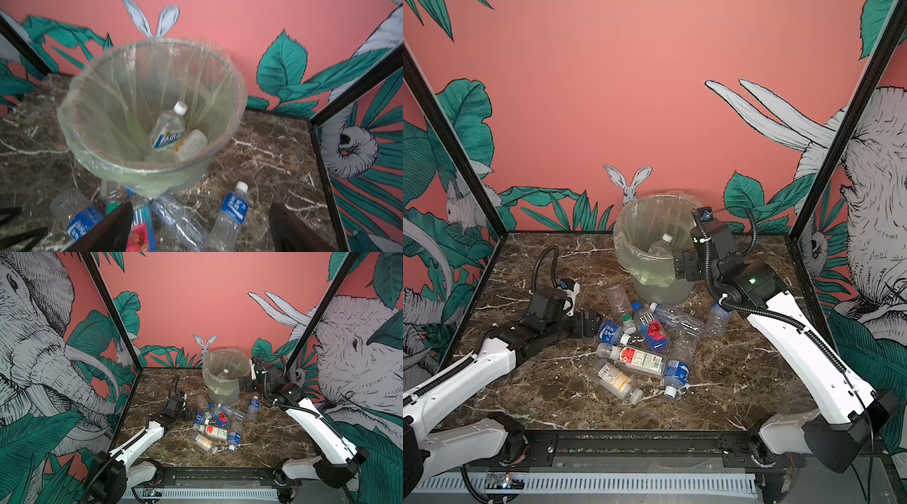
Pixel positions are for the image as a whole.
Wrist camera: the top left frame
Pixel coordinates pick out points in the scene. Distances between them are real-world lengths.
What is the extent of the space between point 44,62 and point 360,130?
1216 millimetres

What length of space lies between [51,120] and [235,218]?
678mm

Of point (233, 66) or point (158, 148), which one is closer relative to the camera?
point (233, 66)

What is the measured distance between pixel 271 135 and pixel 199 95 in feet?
1.095

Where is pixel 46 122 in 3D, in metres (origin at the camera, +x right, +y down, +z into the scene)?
(-0.540, -0.024, 0.497)

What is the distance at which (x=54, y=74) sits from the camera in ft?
2.014

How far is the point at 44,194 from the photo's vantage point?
1.286 ft

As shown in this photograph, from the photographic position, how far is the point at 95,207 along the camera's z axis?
14.16 inches

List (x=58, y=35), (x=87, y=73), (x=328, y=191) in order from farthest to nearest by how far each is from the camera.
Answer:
(x=58, y=35) > (x=328, y=191) > (x=87, y=73)

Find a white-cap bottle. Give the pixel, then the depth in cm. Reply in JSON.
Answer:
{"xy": [168, 129], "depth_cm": 35.2}

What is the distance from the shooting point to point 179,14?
395mm

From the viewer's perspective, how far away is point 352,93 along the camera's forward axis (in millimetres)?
462

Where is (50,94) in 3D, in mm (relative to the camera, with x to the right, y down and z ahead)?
(-587, -133, 557)

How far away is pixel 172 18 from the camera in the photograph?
40.5 centimetres

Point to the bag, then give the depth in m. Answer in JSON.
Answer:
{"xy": [91, 153], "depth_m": 0.166}

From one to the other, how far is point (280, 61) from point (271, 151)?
27.9cm

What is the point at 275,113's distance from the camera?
59.1cm

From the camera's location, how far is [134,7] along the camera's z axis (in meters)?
0.400

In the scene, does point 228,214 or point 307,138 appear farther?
point 307,138

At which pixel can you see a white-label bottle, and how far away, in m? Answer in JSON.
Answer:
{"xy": [190, 143], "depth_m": 0.365}
